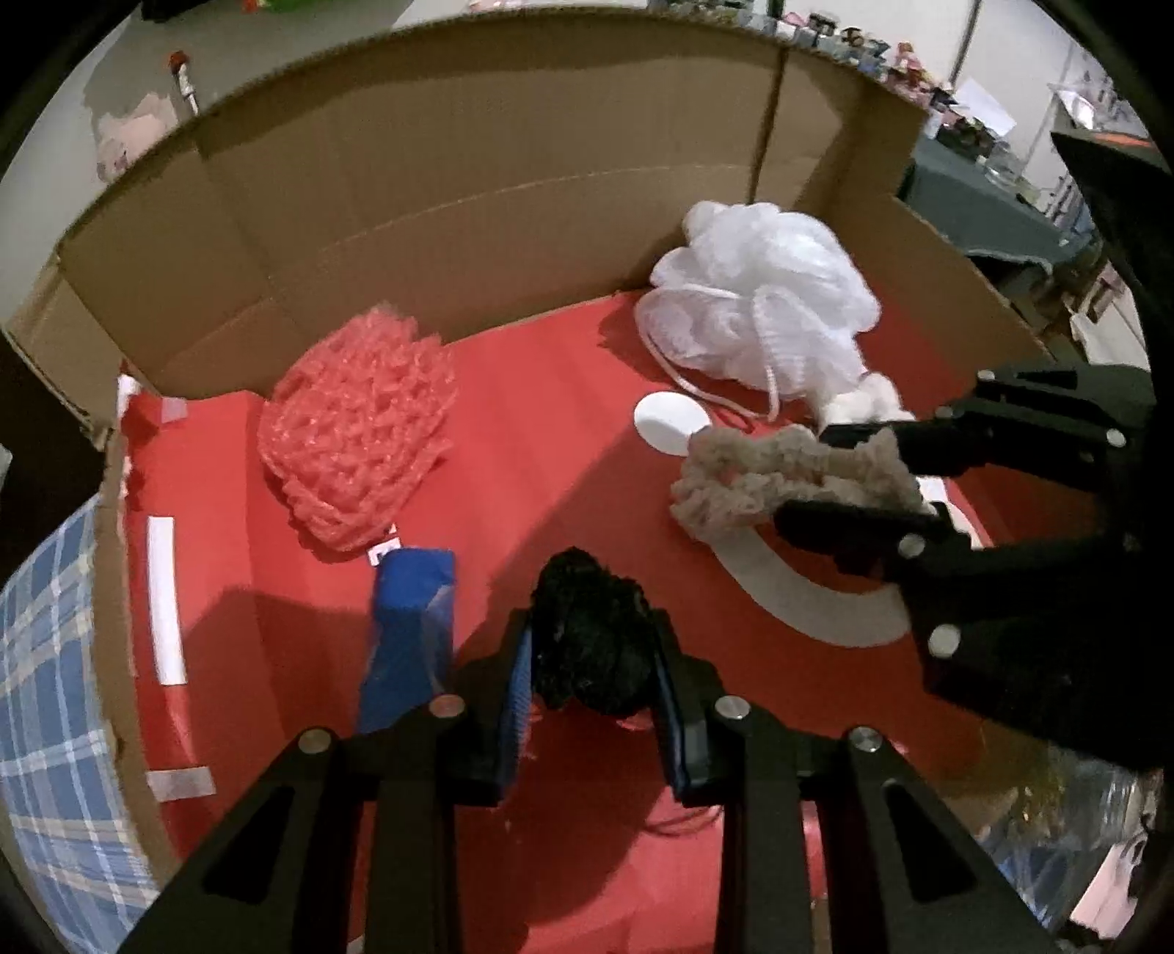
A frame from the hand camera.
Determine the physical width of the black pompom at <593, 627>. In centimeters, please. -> 2.9
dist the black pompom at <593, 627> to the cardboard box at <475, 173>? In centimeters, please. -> 14.9
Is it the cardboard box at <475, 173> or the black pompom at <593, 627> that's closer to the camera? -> black pompom
